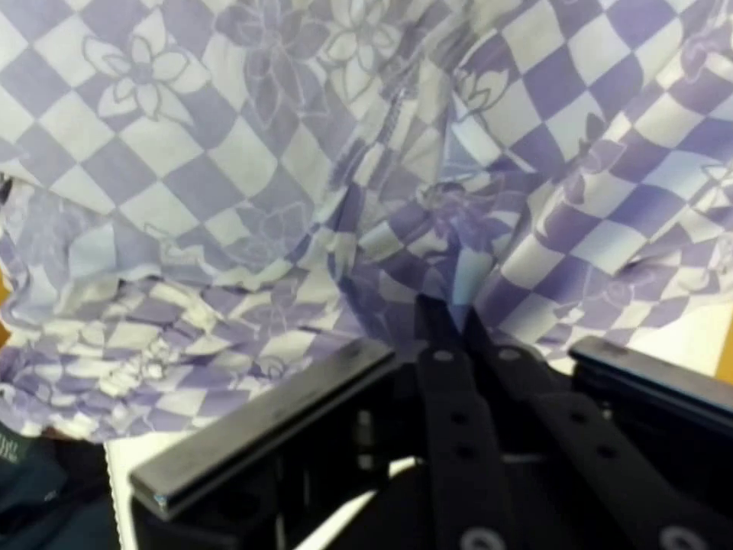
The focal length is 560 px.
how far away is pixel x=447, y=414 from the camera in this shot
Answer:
Looks like 9.7 cm.
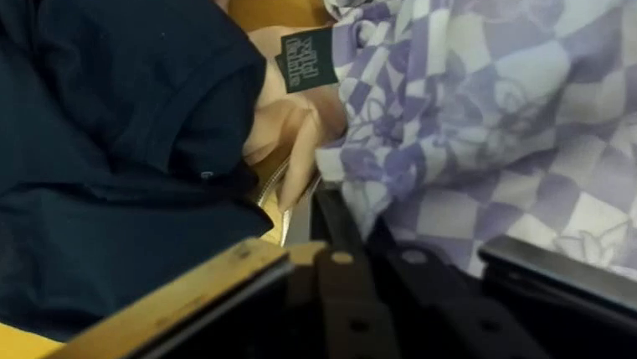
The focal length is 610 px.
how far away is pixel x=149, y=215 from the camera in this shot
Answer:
Looks like 31.2 cm.
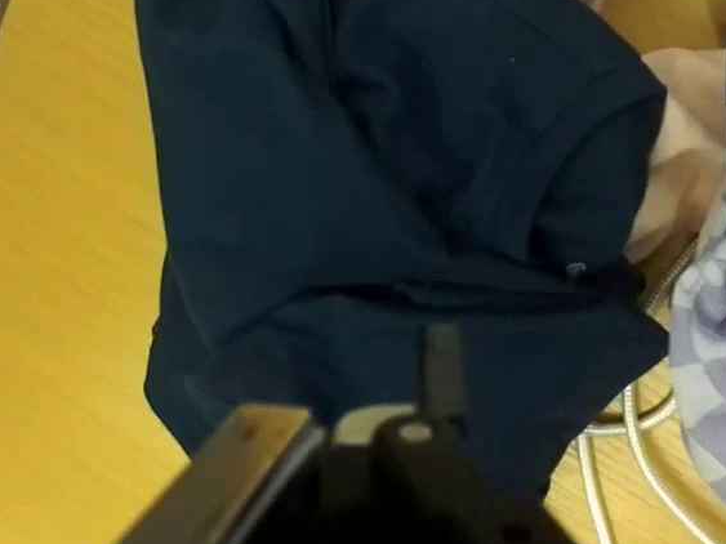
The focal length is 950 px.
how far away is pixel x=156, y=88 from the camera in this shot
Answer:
Looks like 33.7 cm.
